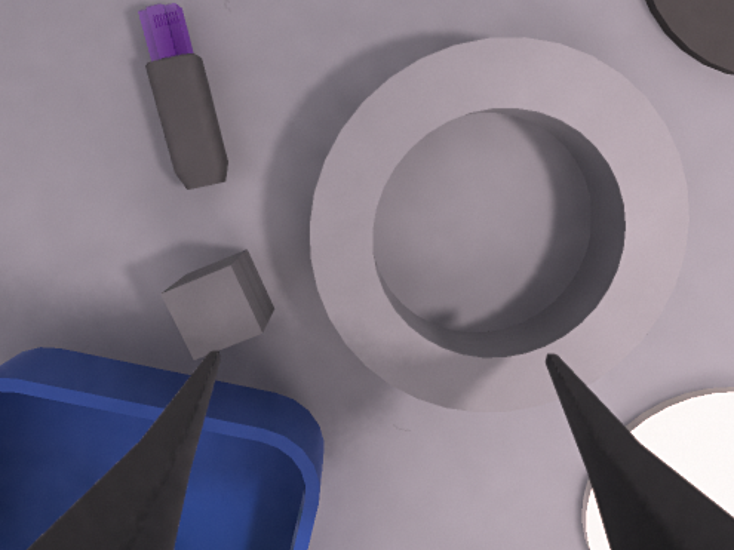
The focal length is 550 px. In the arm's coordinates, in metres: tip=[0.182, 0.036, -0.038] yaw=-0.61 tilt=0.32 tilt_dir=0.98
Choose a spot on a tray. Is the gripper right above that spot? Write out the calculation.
Tray: pixel (67, 448)
Going straight down, the gripper lands at: (381, 342)
Offset right in the picture: about -0.115 m
Offset up in the picture: about -0.051 m
Picture right, in the arm's axes = (cos(yaw), sin(yaw)) = (cos(-0.61), sin(-0.61)) = (0.820, -0.573)
Picture up, in the arm's axes = (-sin(yaw), cos(yaw)) = (0.573, 0.820)
Move = offset right * picture right + offset up * picture up = -0.115 * (0.820, -0.573) + (-0.051) * (0.573, 0.820) = (-0.124, 0.024) m
Target = tip + move = (0.182, 0.036) + (-0.124, 0.024) = (0.058, 0.060) m
Distance to move = sqrt((-0.124)^2 + 0.024^2) = 0.126 m
Lined up (within 0.02 m)? 0.126 >= 0.02, so no
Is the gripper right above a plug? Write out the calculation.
Plug: pixel (183, 98)
Going straight down, the gripper lands at: (381, 342)
Offset right in the picture: about -0.062 m
Offset up in the picture: about 0.073 m
Picture right, in the arm's axes = (cos(yaw), sin(yaw)) = (cos(-0.61), sin(-0.61)) = (0.820, -0.573)
Picture up, in the arm's axes = (-sin(yaw), cos(yaw)) = (0.573, 0.820)
Move = offset right * picture right + offset up * picture up = -0.062 * (0.820, -0.573) + 0.073 * (0.573, 0.820) = (-0.009, 0.095) m
Target = tip + move = (0.182, 0.036) + (-0.009, 0.095) = (0.173, 0.131) m
Distance to move = sqrt((-0.009)^2 + 0.095^2) = 0.095 m
Lined up (within 0.02 m)? 0.095 >= 0.02, so no
